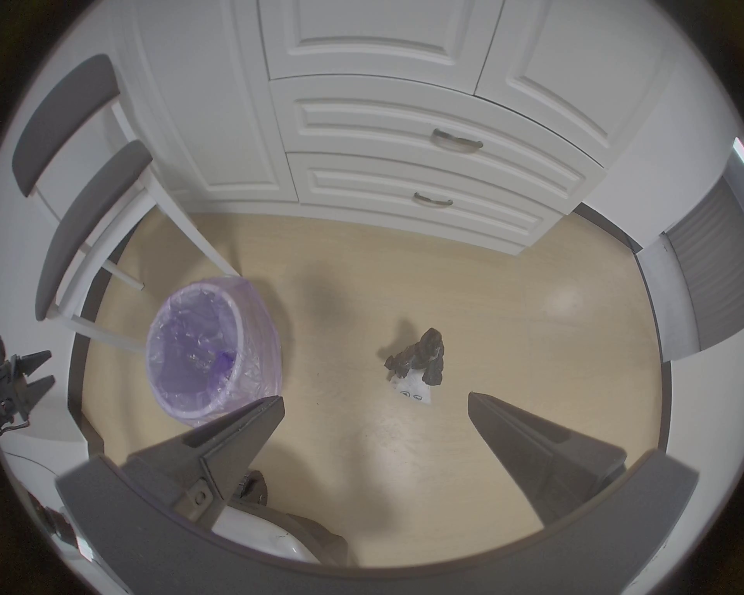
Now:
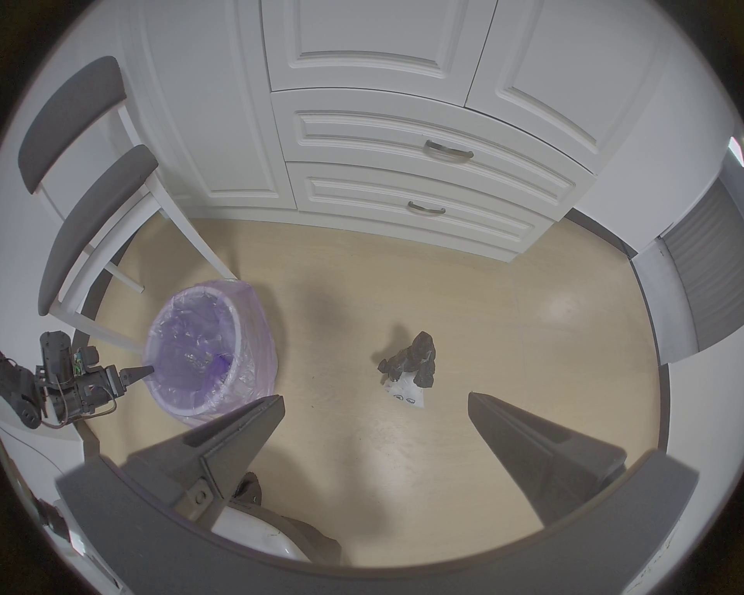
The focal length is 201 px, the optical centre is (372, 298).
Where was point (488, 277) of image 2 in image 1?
[495, 271]
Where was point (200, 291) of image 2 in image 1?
[196, 289]
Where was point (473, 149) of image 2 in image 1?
[483, 139]
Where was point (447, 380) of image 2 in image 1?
[455, 376]
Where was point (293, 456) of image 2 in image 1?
[299, 454]
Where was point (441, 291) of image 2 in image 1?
[448, 285]
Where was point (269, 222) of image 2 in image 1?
[270, 215]
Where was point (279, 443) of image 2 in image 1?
[285, 441]
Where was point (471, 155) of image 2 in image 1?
[480, 145]
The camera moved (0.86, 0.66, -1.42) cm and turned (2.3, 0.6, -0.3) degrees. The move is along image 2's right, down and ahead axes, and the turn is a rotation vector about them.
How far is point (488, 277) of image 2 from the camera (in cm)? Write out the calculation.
In image 1: (495, 271)
Lens distortion: too large to triangulate
Depth ≈ 65.5 cm
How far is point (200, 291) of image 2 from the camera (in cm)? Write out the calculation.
In image 1: (196, 289)
Lens distortion: too large to triangulate
Depth ≈ 30.7 cm
